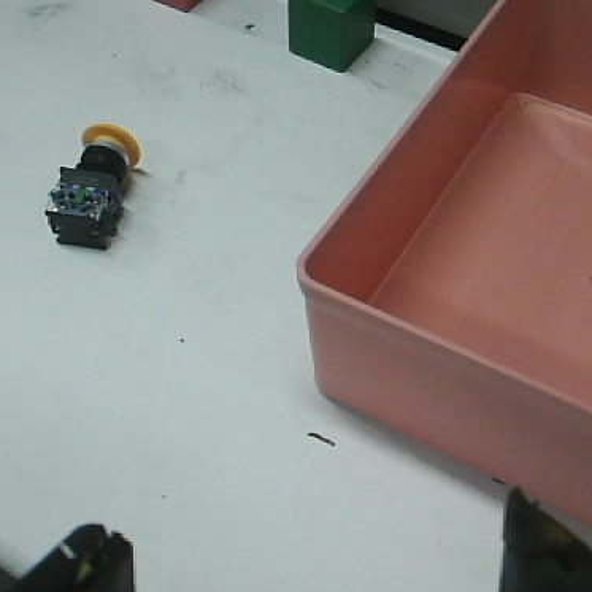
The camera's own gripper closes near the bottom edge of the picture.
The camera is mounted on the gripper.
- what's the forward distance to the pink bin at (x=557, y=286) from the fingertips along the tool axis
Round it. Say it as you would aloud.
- Thirty-six centimetres
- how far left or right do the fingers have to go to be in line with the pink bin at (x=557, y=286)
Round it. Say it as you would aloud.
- Right: fifteen centimetres
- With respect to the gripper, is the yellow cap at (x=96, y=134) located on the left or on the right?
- Left
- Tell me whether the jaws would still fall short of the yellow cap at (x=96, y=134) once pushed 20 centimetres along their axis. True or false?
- True
